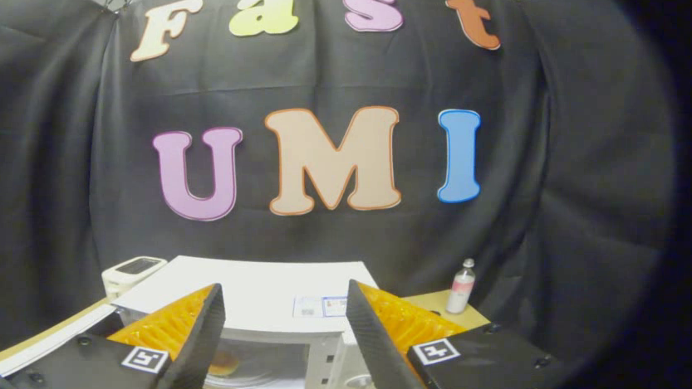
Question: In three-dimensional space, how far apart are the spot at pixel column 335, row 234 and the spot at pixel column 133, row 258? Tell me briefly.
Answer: Around 692 millimeters, point to point.

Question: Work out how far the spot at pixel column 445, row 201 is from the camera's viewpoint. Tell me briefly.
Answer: Around 784 millimeters.

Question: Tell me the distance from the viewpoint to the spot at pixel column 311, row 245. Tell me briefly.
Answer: Somewhere near 749 millimeters.

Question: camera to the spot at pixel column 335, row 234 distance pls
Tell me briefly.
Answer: Approximately 752 millimeters.

